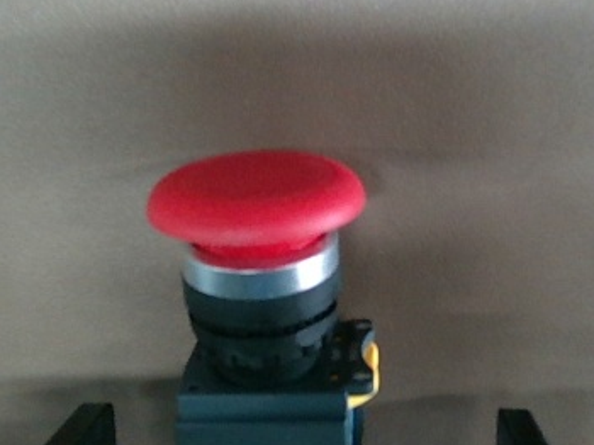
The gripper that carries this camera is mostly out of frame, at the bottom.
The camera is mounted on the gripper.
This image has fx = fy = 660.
Depth to the red button @ <257, 355>, please.
[A] 5 inches [B] 3 inches

[A]

